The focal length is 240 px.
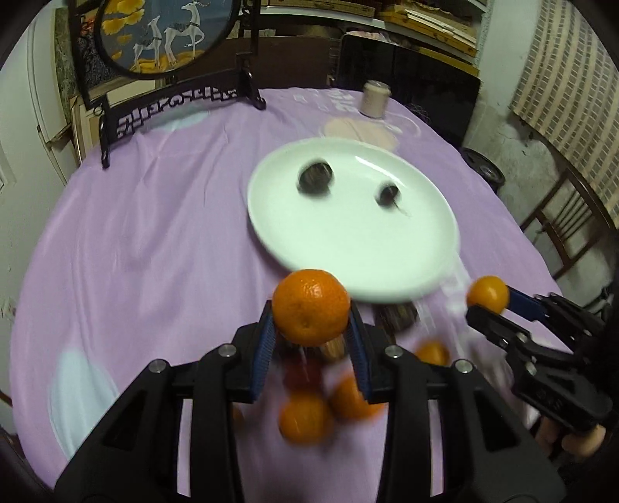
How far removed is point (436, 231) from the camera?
27.0 cm

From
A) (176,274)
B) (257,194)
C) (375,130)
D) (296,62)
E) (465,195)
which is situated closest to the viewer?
(176,274)

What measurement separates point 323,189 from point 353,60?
319.8 cm

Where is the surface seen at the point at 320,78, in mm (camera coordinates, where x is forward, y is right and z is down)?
(1004, 58, -857)

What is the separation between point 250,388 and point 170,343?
6.14 inches

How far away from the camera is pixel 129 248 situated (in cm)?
22.0

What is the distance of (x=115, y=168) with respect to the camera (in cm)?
32.0

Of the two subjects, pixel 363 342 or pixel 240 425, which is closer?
pixel 363 342

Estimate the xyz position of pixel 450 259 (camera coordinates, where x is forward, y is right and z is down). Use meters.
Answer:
(0.222, 0.150, 0.015)

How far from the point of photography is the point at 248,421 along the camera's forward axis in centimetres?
14.4

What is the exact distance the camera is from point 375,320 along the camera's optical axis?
205 mm

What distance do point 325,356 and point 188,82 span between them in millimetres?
558

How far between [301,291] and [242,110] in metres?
0.520

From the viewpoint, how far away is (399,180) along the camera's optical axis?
0.326 metres

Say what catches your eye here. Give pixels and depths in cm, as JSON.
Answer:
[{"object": "mandarin", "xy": [310, 306], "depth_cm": 10.2}]

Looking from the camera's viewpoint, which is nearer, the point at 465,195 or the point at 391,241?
the point at 391,241

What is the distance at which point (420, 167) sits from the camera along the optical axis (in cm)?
38.0

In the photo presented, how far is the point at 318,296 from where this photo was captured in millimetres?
105
